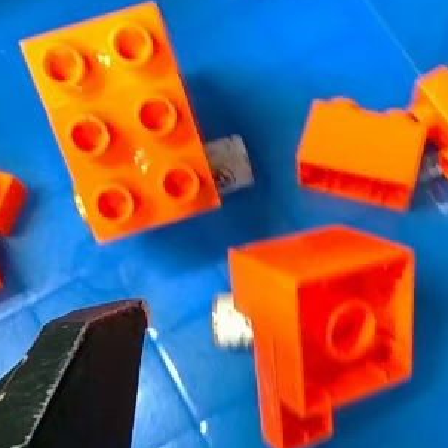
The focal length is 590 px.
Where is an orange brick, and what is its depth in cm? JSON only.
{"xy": [325, 328], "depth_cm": 11.9}
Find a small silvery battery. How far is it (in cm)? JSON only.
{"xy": [229, 322], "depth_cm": 13.8}
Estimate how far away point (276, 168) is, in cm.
15.8
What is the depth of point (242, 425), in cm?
14.3
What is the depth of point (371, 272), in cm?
12.1
